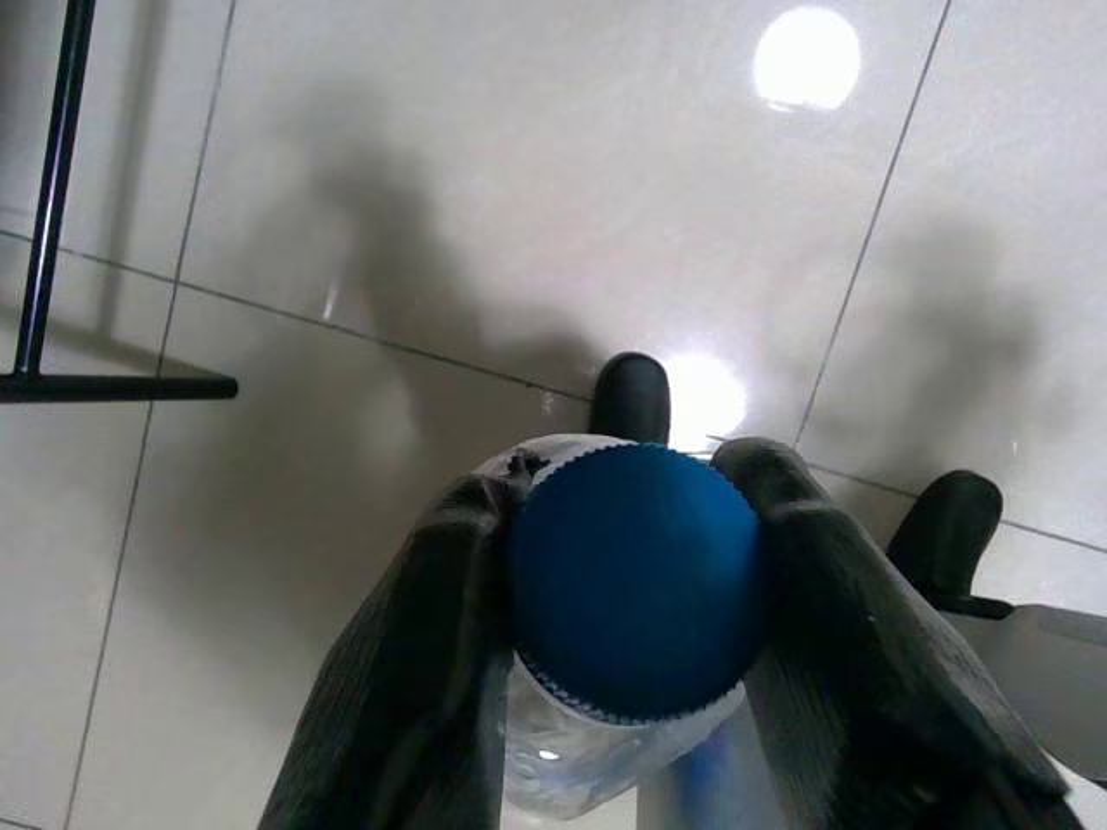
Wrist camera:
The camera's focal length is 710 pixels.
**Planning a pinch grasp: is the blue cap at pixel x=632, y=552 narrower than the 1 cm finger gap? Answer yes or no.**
No

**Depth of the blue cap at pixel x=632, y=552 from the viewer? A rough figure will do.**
It's roughly 7 cm from the lens.

